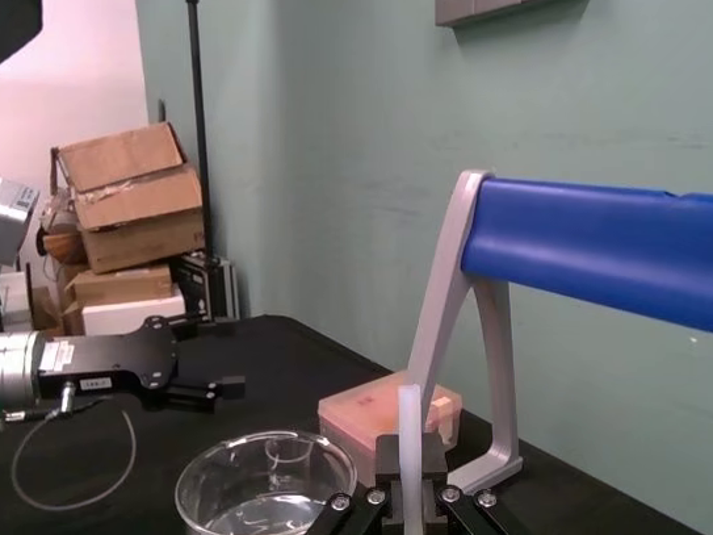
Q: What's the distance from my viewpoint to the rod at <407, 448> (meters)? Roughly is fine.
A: 0.15
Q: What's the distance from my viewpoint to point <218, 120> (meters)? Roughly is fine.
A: 1.77
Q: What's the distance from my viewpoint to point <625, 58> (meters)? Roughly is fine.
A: 0.64
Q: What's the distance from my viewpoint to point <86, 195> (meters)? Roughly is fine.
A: 1.68
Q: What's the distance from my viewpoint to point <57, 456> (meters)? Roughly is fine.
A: 0.50
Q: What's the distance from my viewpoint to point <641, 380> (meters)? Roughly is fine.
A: 0.68
